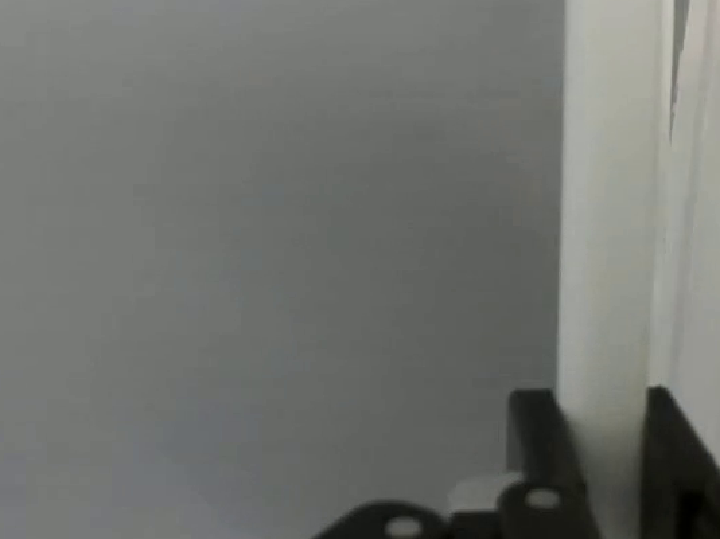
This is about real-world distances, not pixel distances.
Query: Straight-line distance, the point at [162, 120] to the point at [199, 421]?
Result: About 16.7 cm
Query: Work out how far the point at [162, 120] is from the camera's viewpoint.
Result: About 53.2 cm
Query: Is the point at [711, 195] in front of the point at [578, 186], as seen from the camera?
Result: Nope
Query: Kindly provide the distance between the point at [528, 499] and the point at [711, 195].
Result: About 45.0 cm
